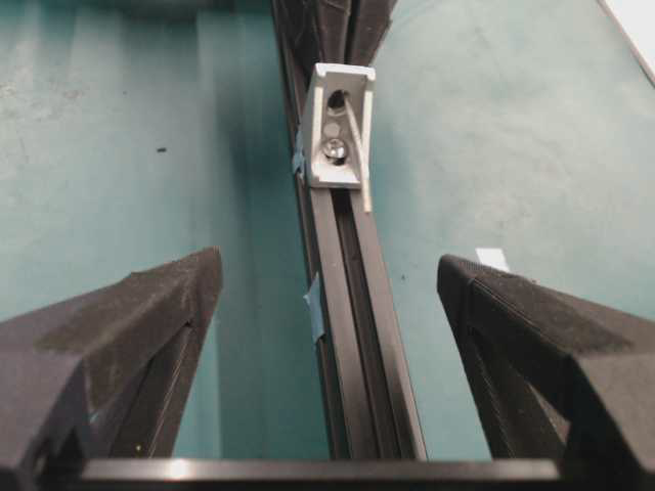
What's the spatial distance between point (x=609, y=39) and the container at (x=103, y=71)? Not in the image.
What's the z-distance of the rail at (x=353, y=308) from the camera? 184 mm.
